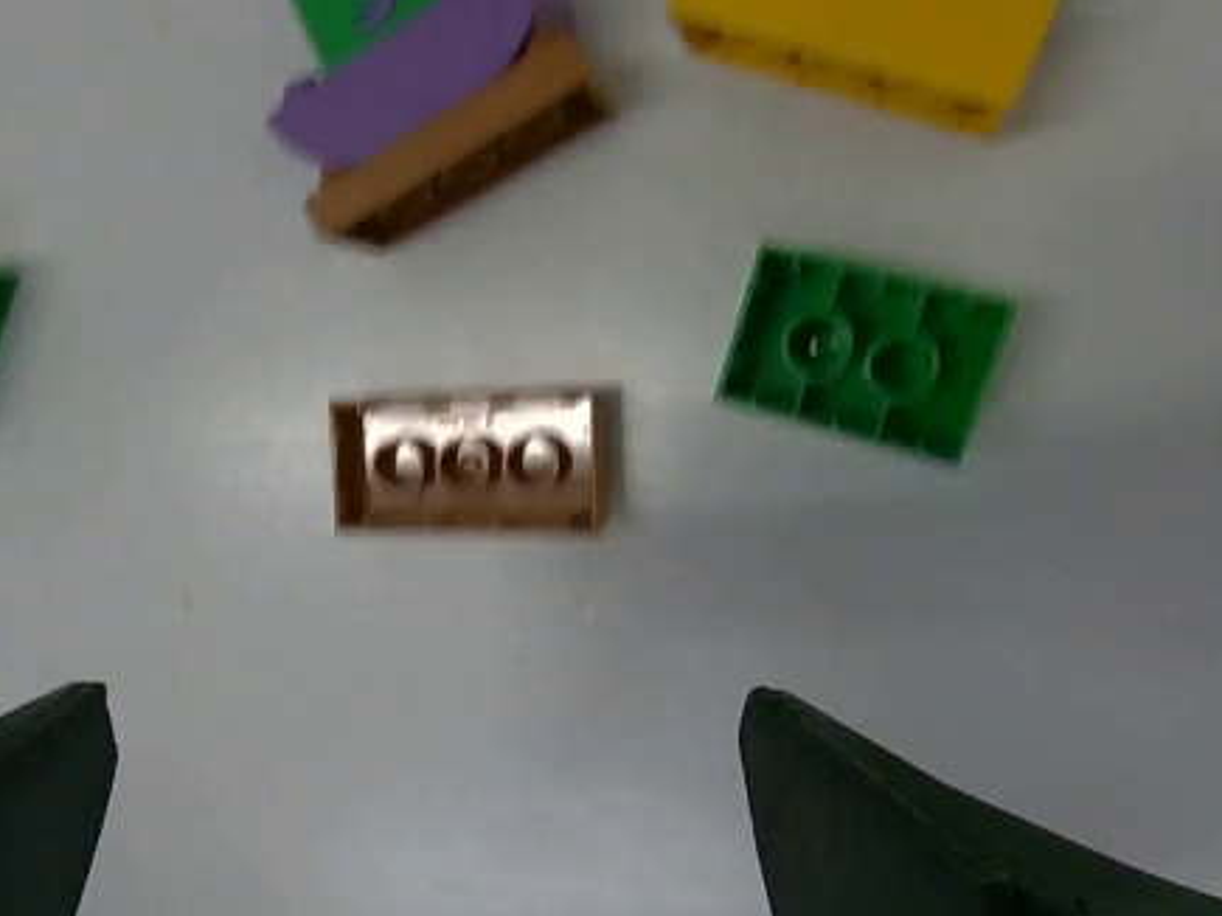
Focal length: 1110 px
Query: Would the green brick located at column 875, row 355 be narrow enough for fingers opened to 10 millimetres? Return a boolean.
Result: false
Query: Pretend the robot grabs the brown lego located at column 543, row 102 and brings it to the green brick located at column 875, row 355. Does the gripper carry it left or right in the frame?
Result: right
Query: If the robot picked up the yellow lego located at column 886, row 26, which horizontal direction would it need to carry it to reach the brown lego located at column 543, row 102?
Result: left
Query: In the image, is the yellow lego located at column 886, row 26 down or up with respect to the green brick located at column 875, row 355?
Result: up
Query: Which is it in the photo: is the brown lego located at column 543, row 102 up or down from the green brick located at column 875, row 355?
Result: up
